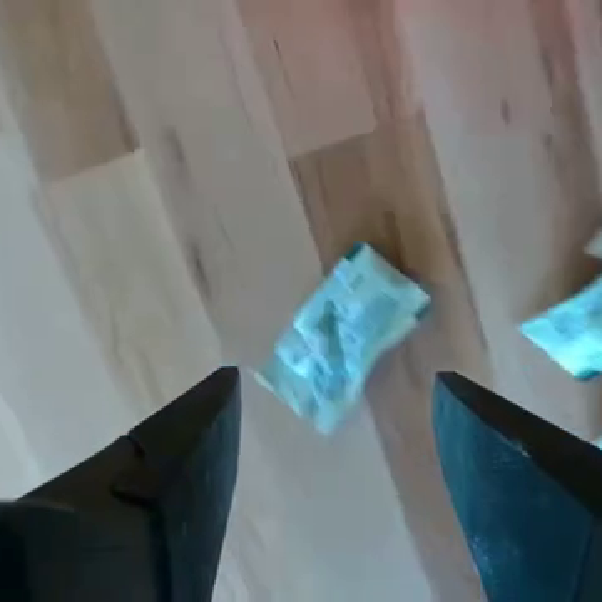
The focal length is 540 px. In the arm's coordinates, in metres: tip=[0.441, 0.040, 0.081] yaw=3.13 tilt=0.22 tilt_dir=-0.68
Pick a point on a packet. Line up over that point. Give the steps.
Packet: at (365, 308)
Spot straight below the gripper: (365, 321)
Offset right in the picture ≈ 0.000 m
Offset up in the picture ≈ 0.004 m
Picture right, in the arm's axes = (cos(yaw), sin(yaw)) = (cos(3.13), sin(3.13)) = (-1.000, 0.012)
Picture up, in the arm's axes = (-sin(yaw), cos(yaw)) = (-0.012, -1.000)
Move = offset right × picture right + offset up × picture up = 0.000 × (-1.000, 0.012) + 0.004 × (-0.012, -1.000) = (0.000, -0.004) m
New position = tip + move = (0.441, 0.040) + (0.000, -0.004) = (0.441, 0.036) m
Distance to move = √(0.000² + (-0.004)²) = 0.004 m
Lined up to begin with (within 0.02 m)? 0.004 < 0.02, so yes
